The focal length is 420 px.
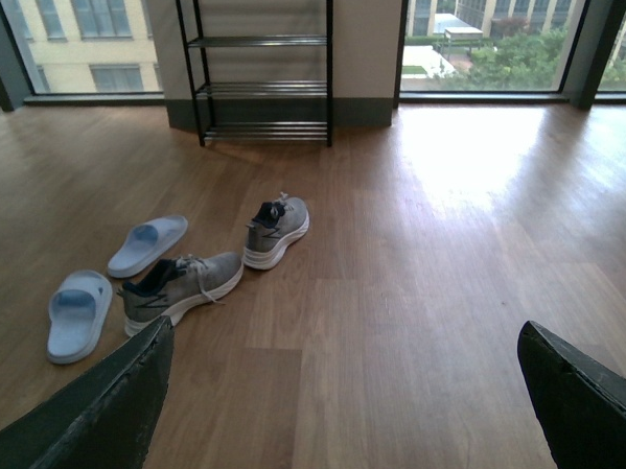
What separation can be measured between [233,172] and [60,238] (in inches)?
21.35

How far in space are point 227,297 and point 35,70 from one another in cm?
200.2

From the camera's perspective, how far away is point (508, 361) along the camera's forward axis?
2.325 ft

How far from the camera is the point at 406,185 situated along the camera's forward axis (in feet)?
4.205

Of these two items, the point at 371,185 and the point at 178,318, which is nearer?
the point at 178,318

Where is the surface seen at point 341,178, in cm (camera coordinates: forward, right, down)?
(132.8, 9.0, -18.0)

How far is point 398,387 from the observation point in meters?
0.671

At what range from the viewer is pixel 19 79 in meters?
2.061

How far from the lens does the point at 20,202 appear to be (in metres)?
1.224

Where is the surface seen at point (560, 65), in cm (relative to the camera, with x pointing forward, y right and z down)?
(197.0, 117.9, -80.7)

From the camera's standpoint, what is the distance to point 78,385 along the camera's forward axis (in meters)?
0.072

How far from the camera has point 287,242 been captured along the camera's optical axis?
0.955 m

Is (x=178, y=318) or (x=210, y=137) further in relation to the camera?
(x=210, y=137)

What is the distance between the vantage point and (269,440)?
0.602m

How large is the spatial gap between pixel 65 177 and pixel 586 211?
1.594m

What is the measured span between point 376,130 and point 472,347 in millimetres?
1156

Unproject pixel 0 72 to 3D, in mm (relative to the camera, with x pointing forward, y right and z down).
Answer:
(1975, -1492, -774)

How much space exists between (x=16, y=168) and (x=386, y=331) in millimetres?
1400

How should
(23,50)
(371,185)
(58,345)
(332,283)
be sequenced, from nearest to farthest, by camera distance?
(58,345)
(332,283)
(371,185)
(23,50)

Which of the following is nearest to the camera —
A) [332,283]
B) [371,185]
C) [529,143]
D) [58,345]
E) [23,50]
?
[58,345]

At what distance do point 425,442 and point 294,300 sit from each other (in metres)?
0.361

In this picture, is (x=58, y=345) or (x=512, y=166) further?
(x=512, y=166)

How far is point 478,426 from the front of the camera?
61.4 centimetres
